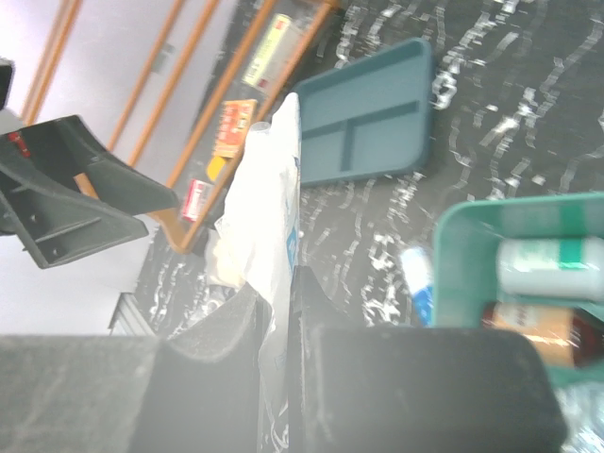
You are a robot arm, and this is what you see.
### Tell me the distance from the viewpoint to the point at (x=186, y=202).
Around 0.679 m.

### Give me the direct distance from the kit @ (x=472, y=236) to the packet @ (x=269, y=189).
Around 0.199 m.

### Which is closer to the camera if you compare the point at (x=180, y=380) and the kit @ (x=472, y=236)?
The point at (x=180, y=380).

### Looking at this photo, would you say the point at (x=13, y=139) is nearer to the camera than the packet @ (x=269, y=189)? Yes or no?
No.

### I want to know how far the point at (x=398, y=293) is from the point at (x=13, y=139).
Around 0.364 m.

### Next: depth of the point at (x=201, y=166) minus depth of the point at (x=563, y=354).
Around 0.479 m.

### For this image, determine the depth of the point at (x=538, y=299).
Around 0.291 m.

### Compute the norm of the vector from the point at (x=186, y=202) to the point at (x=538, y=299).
Around 0.567 m.

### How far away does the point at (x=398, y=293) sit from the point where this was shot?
Around 0.394 m.

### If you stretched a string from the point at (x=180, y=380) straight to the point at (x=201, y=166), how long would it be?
Around 0.729 m.

